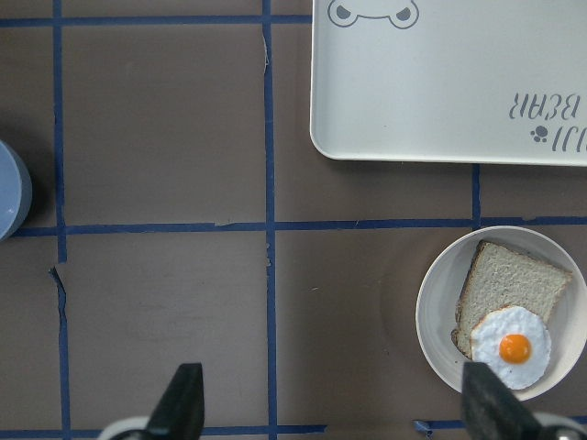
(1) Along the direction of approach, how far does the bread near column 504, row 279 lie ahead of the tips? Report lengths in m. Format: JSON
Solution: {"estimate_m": 0.313}
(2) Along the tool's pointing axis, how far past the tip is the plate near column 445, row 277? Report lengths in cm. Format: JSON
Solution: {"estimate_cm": 32.6}
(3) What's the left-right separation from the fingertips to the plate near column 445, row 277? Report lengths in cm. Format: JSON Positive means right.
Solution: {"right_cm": 16.0}
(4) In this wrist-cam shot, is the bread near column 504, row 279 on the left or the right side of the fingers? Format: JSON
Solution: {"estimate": "right"}
